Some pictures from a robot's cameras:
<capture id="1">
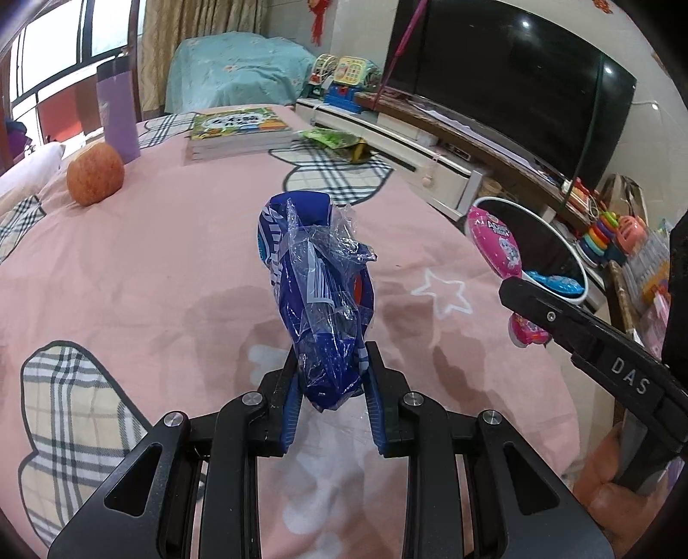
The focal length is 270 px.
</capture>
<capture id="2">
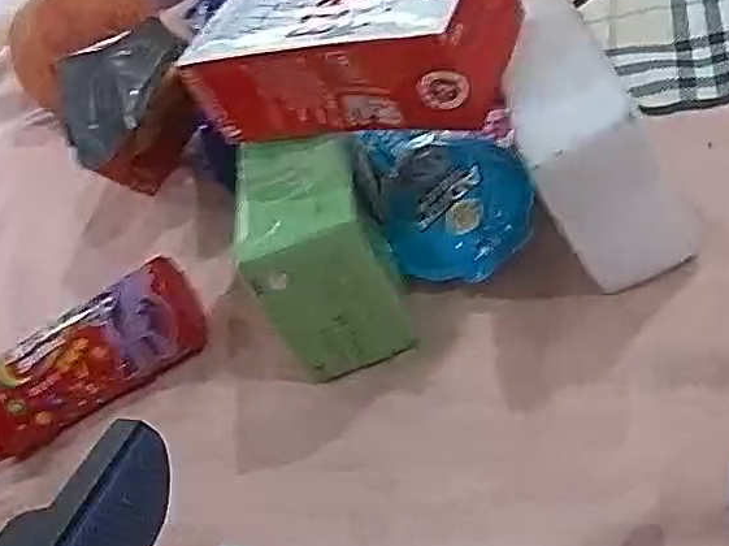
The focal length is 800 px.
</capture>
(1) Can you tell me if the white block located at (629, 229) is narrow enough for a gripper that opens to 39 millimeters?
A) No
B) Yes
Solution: B)
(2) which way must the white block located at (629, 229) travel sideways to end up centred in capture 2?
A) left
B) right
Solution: A)
